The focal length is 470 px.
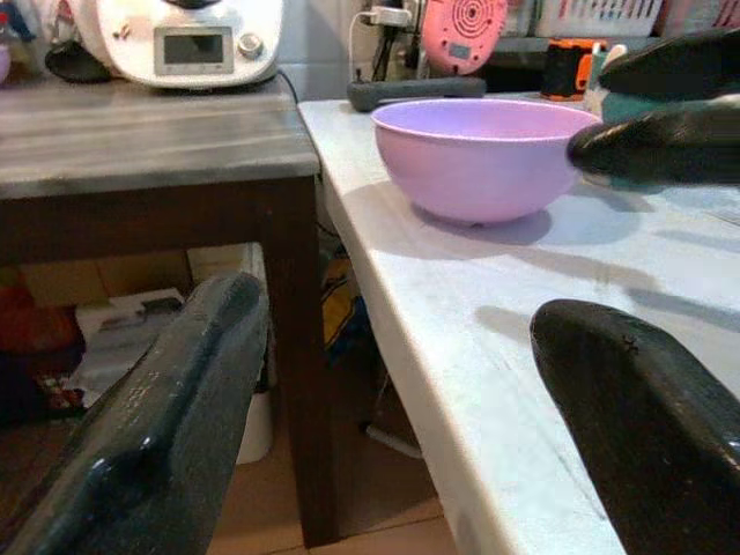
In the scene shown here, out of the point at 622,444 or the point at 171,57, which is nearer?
the point at 622,444

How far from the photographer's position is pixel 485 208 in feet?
0.883

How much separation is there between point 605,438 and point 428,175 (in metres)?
0.203

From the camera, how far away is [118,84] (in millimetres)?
826

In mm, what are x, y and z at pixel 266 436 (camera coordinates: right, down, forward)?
(-219, 330, 951)

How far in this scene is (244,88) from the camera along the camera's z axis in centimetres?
78.0

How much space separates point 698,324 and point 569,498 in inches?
4.82

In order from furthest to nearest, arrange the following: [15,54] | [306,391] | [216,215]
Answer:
[15,54] → [306,391] → [216,215]

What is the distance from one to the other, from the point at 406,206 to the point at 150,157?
0.263 meters

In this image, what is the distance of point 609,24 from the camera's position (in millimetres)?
773

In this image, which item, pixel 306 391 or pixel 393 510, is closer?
pixel 306 391

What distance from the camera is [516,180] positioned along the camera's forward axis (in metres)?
0.250

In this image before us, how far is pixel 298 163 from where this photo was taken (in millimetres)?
436

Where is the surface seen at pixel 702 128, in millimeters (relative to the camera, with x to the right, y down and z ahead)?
(104, -46, 146)

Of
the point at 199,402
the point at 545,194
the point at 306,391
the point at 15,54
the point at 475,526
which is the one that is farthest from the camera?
the point at 15,54

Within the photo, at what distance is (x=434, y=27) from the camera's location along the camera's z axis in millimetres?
678

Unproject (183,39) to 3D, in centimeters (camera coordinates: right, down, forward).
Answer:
(-29.5, -36.5, 71.9)

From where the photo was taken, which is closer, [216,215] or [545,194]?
[545,194]

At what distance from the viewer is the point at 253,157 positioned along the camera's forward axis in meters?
0.437

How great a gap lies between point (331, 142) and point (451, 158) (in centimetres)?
27.4

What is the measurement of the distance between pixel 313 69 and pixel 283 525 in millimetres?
938

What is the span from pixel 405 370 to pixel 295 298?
0.350 meters

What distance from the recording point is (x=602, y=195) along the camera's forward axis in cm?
34.5
